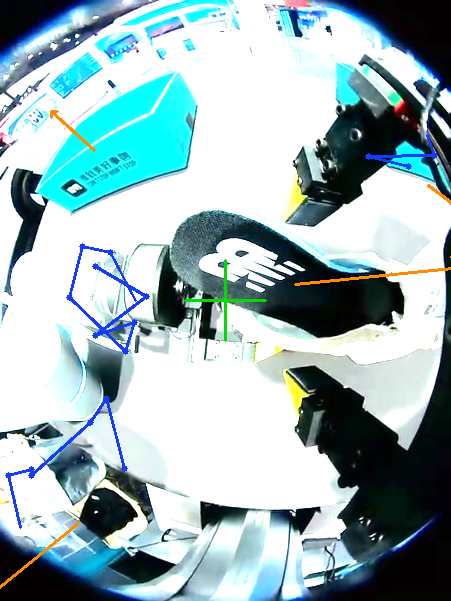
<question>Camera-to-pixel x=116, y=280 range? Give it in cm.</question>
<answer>Estimated at 18.7 cm.</answer>
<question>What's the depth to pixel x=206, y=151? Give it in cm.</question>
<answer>Its depth is about 31.5 cm.</answer>
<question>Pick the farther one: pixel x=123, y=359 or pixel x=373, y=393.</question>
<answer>Pixel x=123, y=359 is further.</answer>
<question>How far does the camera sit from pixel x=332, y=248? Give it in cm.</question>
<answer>Roughly 23.0 cm.</answer>
